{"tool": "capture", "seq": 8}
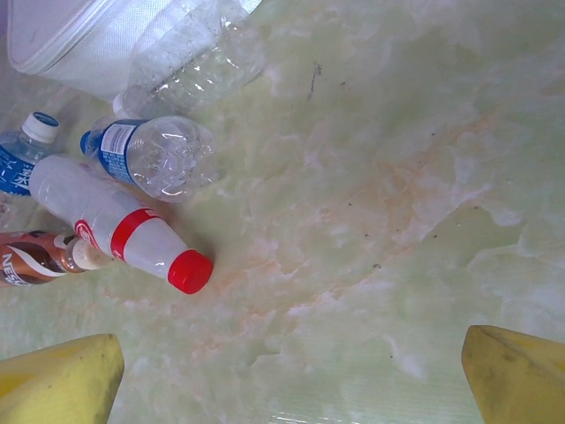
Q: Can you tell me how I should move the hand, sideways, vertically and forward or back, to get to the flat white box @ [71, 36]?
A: Approximately 16 centimeters left, 9 centimeters up and 22 centimeters forward.
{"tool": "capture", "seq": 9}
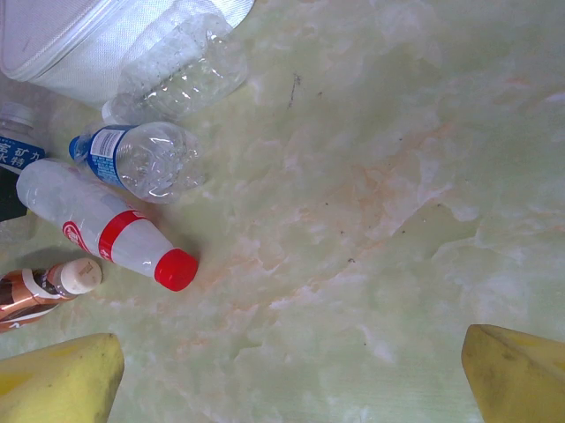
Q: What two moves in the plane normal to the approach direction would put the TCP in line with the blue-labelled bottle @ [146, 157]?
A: The move is 11 centimeters left and 0 centimeters up.
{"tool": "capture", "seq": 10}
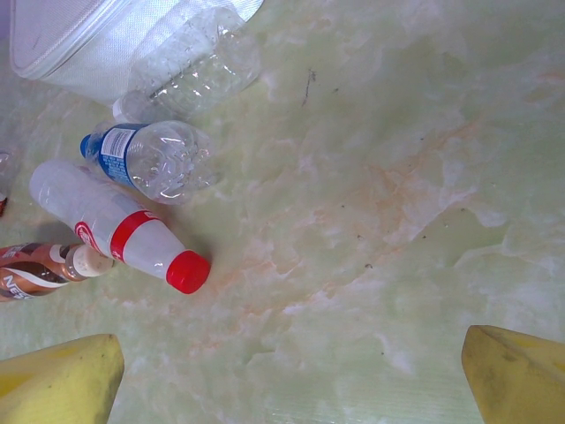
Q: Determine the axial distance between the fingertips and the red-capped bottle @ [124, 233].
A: Approximately 17 centimeters.
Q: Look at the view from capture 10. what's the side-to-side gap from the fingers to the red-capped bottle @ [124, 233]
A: About 13 centimeters left, I think.
